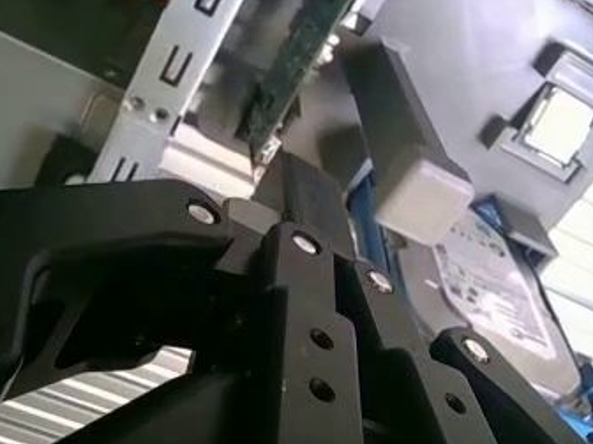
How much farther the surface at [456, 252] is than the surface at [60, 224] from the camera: two hundred fifty-one millimetres.
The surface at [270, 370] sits eighty-two millimetres from the camera.
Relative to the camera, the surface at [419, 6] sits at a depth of three hundred forty-four millimetres.
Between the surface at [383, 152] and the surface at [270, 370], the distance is two hundred thirteen millimetres.
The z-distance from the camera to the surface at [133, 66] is two hundred sixteen millimetres.
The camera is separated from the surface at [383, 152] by two hundred eighty-six millimetres.
